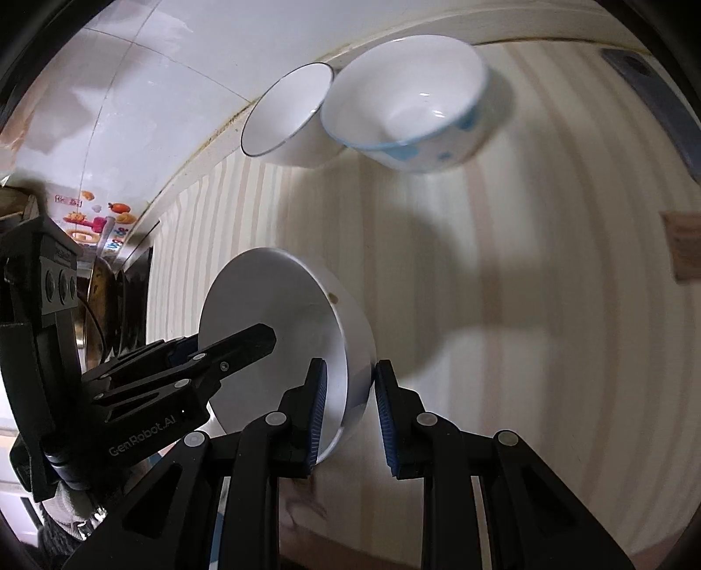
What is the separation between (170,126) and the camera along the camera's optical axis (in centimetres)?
24.5

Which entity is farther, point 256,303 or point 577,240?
point 256,303

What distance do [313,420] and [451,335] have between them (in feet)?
0.340

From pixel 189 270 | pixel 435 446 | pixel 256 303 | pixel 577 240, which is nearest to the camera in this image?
pixel 435 446

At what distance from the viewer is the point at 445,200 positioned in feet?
0.516

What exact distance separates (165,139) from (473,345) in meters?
0.433

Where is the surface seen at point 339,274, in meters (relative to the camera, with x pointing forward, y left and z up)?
(0.197, 0.008, 0.018)

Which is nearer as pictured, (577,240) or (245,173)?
(577,240)

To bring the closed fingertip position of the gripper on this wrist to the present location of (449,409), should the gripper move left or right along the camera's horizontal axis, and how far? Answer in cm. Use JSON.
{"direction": "right", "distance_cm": 6.0}

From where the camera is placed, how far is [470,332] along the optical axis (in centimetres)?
14.6

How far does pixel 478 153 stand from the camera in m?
0.144

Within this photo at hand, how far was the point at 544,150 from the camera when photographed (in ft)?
0.393

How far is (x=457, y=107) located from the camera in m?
0.149

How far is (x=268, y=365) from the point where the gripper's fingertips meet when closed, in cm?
7.1

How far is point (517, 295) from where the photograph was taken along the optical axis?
13.2 centimetres

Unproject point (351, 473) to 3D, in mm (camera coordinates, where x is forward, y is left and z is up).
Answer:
(182, -1, -137)

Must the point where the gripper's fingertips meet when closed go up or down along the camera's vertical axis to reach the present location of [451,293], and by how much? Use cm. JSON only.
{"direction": "up", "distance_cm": 4.0}

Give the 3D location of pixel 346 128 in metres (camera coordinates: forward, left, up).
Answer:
(0.160, 0.002, 0.117)

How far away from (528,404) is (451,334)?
6.5 cm

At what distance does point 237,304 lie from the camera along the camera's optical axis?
0.167 meters

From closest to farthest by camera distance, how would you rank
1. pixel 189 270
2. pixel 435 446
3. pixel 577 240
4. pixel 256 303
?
pixel 435 446
pixel 577 240
pixel 256 303
pixel 189 270

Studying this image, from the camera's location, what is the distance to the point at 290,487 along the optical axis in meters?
0.217

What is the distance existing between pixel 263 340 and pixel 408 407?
3.95 inches

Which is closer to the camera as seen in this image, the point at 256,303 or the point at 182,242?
the point at 256,303

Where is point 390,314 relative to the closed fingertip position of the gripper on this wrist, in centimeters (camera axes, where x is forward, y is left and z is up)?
(4.5, -2.5, 2.6)

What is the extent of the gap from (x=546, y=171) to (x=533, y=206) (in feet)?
0.091

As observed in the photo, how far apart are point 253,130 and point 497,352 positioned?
0.266 metres
